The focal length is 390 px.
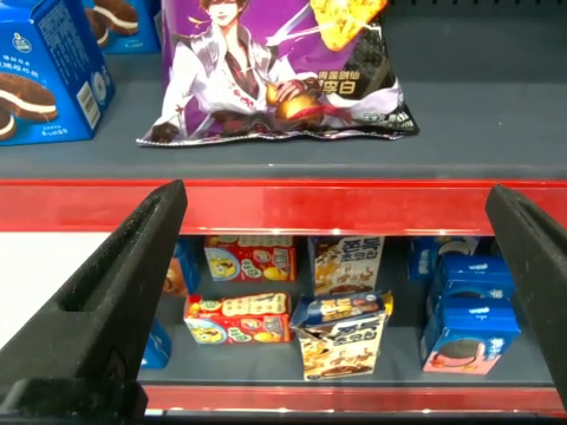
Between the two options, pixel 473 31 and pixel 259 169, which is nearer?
pixel 259 169

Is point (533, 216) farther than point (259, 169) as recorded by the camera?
No

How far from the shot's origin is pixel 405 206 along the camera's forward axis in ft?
0.84

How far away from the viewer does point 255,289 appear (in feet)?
2.06

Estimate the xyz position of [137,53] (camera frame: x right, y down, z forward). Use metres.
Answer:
(-0.143, -0.156, 0.391)

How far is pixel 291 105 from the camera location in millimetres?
254

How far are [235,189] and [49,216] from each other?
137 millimetres

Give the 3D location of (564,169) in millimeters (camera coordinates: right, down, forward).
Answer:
(195, -30, 255)

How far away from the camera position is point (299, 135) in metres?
0.28

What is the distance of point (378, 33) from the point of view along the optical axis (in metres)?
0.24

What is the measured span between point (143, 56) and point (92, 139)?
0.440 feet

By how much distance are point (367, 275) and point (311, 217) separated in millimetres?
356

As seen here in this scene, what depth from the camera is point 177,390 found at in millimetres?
546

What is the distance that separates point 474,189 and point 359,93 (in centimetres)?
9.9

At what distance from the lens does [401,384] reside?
527mm

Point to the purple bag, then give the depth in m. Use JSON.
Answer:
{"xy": [277, 71], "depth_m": 0.244}

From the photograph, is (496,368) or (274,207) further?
(496,368)

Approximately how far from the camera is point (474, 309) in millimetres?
471
